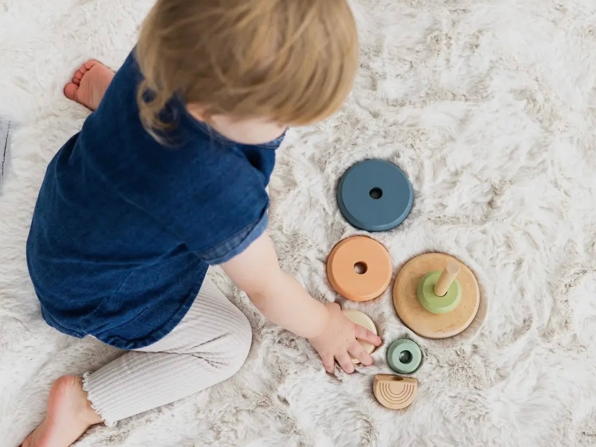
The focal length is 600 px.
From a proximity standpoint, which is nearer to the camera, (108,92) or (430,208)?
(108,92)

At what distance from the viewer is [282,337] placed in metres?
0.80

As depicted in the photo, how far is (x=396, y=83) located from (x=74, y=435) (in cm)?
67

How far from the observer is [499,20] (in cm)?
93

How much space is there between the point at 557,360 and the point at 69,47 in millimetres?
843

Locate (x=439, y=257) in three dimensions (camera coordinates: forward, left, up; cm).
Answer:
(82, -19, -5)

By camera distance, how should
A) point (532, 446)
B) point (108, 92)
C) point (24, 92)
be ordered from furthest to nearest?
point (24, 92)
point (532, 446)
point (108, 92)

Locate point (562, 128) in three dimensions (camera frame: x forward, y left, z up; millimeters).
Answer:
(879, -387, 138)

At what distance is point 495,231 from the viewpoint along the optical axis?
84cm

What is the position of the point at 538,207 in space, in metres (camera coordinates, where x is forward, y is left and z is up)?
(0.85, -0.34, 0.02)

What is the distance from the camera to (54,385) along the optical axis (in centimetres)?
76

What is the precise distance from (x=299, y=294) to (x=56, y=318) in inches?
11.4

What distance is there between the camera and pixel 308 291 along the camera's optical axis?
32.5 inches

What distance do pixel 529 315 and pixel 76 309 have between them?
58 centimetres

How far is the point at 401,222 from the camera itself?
0.85 metres

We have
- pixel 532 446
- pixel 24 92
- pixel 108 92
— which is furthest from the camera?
pixel 24 92

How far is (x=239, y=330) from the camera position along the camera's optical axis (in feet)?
2.52

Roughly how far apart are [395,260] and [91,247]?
1.41ft

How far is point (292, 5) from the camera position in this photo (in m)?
0.39

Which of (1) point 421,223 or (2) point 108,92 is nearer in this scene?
(2) point 108,92

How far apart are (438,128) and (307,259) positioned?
10.8 inches

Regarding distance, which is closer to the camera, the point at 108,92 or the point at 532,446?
the point at 108,92

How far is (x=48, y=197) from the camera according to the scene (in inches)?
24.3
